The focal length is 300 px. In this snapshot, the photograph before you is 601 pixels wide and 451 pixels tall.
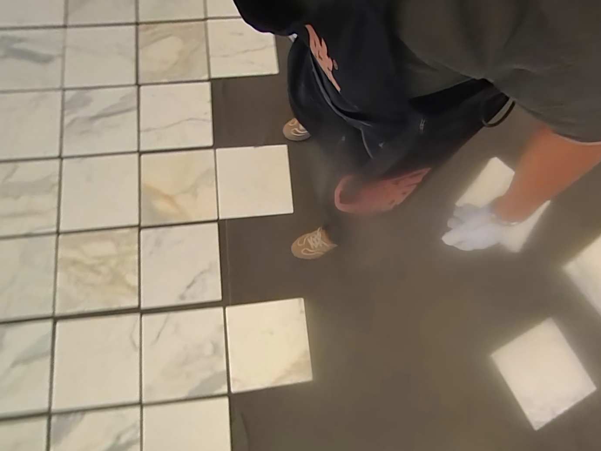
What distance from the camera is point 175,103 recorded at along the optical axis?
55.78 inches

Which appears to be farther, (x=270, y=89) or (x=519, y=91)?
(x=270, y=89)

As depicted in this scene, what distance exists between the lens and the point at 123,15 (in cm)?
151.0

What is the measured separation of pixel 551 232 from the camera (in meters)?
1.48

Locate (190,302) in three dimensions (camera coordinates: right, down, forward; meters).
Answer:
(-0.452, 0.317, 1.236)

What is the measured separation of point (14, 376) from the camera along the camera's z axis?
3.615 ft

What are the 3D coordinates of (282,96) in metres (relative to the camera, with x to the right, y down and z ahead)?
(-0.084, -0.602, 1.407)

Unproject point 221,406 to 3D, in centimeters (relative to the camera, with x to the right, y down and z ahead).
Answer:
(-29.8, 67.9, 113.3)

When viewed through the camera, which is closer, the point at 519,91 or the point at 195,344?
the point at 519,91

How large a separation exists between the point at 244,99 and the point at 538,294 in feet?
5.42

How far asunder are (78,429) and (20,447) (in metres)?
0.16

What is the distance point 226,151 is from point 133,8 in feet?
3.00

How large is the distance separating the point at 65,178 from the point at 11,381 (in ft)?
2.78

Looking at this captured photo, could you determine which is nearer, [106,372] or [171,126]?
[106,372]

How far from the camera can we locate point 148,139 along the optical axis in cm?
139.6

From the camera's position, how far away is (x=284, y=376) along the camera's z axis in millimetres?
1188

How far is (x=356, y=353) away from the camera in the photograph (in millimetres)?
1521

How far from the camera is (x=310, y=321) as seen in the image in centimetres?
125.9

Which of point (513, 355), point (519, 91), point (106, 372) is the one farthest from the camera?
point (513, 355)

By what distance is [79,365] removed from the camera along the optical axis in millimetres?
1115

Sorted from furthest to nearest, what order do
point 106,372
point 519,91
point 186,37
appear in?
point 186,37, point 106,372, point 519,91

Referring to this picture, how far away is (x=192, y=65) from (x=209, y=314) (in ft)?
3.76

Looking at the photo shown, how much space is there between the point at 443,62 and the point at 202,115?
4.494 feet
